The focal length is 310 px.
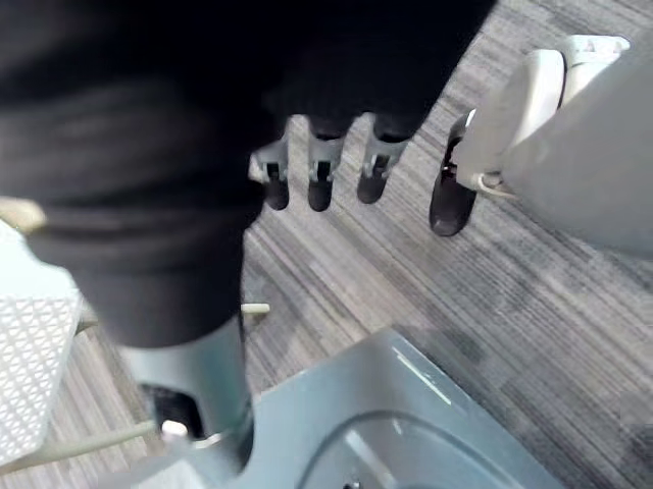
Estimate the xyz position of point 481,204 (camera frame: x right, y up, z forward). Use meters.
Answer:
(0.279, 0.087, 0.527)

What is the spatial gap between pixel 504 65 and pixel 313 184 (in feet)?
1.83

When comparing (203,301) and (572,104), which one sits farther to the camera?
(572,104)

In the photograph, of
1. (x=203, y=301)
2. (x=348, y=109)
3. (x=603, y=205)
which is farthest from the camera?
(x=603, y=205)

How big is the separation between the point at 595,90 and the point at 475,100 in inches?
19.57

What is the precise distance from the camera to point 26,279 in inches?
13.48

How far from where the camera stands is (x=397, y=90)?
0.08 m

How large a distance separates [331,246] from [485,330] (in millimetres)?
316

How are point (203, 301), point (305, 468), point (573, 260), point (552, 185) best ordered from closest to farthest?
point (203, 301) < point (552, 185) < point (305, 468) < point (573, 260)

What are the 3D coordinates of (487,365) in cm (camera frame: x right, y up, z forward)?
(27.5, -17.9, 50.1)

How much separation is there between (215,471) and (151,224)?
57 millimetres

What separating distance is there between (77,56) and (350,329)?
0.60 metres

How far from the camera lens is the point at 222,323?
6.0 cm

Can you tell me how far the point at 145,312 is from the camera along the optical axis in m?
0.05

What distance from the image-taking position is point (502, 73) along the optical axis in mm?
529

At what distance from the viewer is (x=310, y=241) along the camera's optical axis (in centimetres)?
66.2

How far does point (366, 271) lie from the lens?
601 millimetres

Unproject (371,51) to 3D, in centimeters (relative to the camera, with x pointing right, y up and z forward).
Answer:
(1.1, 4.1, 6.2)

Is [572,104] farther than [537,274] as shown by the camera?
No

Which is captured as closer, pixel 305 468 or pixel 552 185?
pixel 552 185

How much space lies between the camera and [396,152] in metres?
0.14

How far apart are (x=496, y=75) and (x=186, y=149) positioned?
658 millimetres

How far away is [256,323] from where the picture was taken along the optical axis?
2.306 ft
